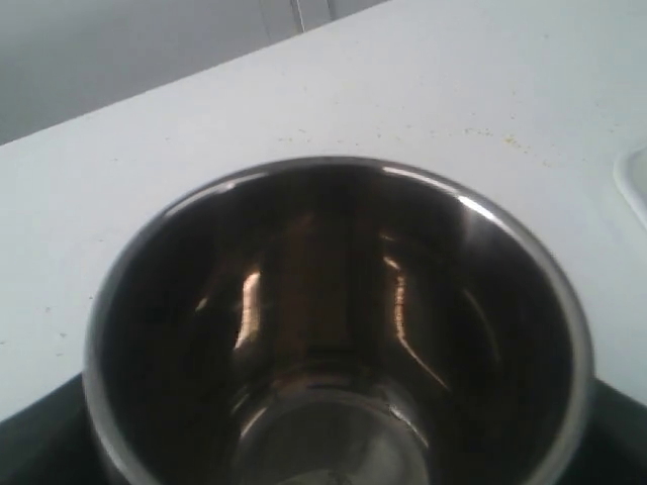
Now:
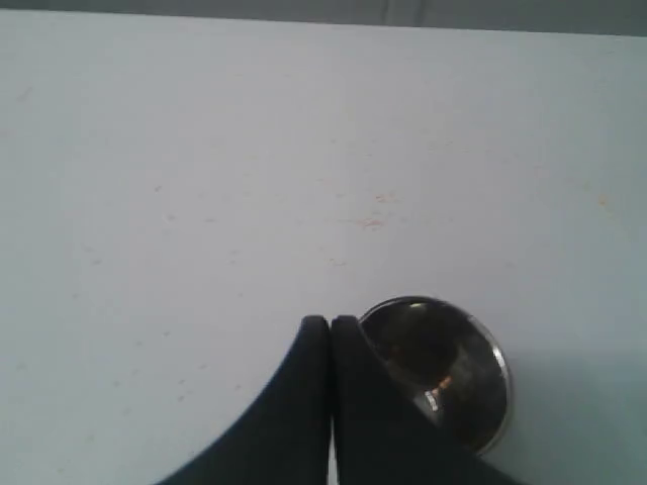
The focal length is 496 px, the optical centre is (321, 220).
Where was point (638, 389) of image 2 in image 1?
[602, 331]
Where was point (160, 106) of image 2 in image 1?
[43, 220]
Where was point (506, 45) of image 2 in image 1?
[379, 26]
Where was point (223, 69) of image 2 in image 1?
[102, 159]
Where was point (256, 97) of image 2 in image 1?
[137, 174]
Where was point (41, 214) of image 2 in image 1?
out of view
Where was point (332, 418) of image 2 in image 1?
on the gripper
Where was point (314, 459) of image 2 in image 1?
on the gripper
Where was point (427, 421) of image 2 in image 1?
on the gripper
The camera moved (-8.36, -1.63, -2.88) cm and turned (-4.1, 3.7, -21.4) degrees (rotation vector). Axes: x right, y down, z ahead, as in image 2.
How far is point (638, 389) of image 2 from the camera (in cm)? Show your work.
Same point in image 1: (602, 331)
Lens distortion: small
Corrected for the turn = (602, 331) rotated by (4.1, -3.7, 21.4) degrees = (507, 376)
Shift in x = 507 - 638 = -131 px
Pixels from centre = 507 - 321 = 186 px
Depth = (focal length * move right - pixels from centre * move ahead) / shift = (496 * (-8.36) - 186 * (-2.88)) / (-131) = (-4146.56 - (-535.68)) / (-131) = -3610.88 / (-131) = 27.6 cm
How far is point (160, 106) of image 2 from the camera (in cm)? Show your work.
Same point in image 1: (43, 220)
Lens distortion: small
Corrected for the turn = (43, 220) rotated by (4.1, -3.7, 21.4) degrees = (24, 72)
Shift in x = 24 - 160 = -136 px
Pixels from centre = 24 - 321 = -297 px
Depth = (focal length * move right - pixels from centre * move ahead) / shift = (496 * (-8.36) - (-297) * (-2.88)) / (-136) = (-4146.56 - 855.36) / (-136) = -5001.92 / (-136) = 36.8 cm
